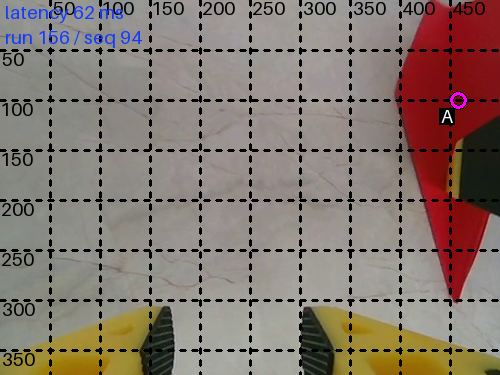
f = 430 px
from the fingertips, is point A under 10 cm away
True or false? False.
